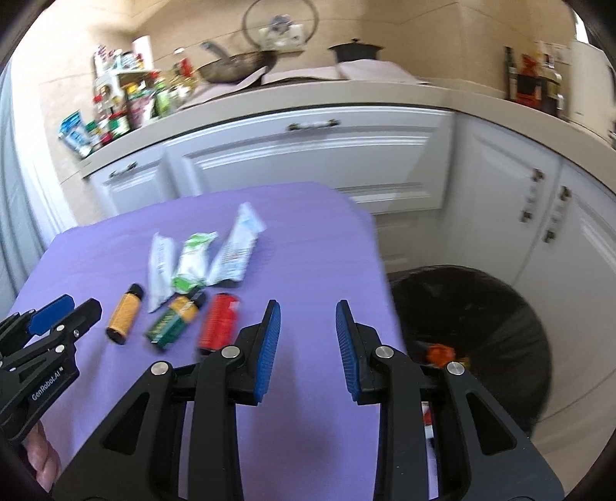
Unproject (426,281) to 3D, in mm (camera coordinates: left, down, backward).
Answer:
(-169, 46, -310)

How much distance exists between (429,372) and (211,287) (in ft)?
0.673

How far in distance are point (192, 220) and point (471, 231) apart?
2.254 ft

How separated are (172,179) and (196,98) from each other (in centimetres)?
26.7

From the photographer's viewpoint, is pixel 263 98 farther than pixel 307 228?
Yes

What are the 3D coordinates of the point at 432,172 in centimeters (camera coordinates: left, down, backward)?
(-35.8, -22.2, -59.2)

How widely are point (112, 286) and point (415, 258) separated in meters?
0.925

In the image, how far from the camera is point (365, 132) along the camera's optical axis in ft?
1.718

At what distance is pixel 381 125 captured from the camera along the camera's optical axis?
20.12 inches

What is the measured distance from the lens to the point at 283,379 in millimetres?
142

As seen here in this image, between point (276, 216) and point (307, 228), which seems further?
point (276, 216)

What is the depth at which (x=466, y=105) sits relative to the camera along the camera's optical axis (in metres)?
0.421

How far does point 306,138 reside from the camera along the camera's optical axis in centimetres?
52.7

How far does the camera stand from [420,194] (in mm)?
638

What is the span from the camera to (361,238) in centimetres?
25.8

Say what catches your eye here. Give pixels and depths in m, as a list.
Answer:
- red bottle (217, 323): 0.161 m
- black-lined bin (481, 320): 0.285 m
- black pot (355, 50): 0.596 m

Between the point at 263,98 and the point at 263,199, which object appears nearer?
the point at 263,199

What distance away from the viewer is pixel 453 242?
0.666m
